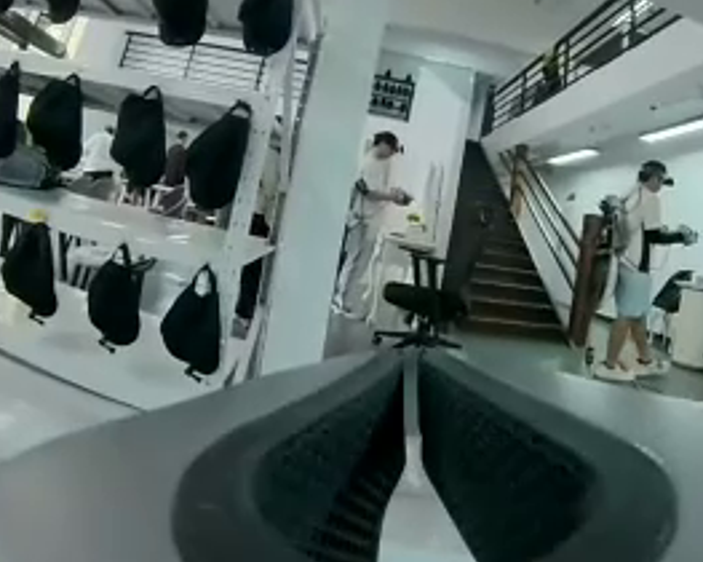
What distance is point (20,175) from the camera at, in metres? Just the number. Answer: 1.23
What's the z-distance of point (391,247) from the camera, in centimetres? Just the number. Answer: 338
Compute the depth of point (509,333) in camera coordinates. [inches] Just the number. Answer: 143
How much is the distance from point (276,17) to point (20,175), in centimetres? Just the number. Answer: 111
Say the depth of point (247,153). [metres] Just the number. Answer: 0.97
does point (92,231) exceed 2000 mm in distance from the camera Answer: nope
